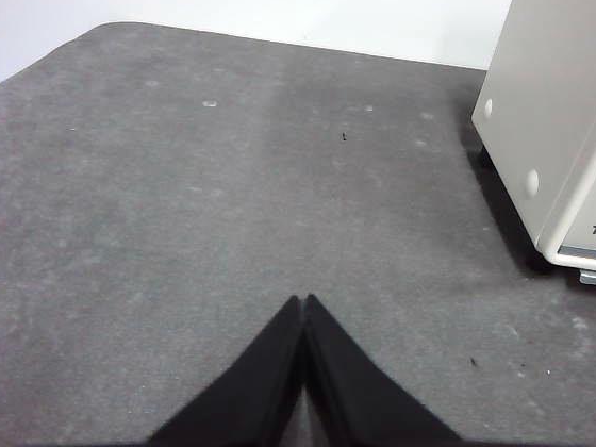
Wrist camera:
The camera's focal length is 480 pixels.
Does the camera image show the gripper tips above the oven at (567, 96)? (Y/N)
N
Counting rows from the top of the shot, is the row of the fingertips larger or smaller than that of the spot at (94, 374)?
smaller
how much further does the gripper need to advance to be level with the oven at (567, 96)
about 0.19 metres
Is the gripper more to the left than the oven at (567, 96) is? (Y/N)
Y
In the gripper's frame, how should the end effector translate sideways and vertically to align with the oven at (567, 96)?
right by 0.16 metres, up by 0.02 metres
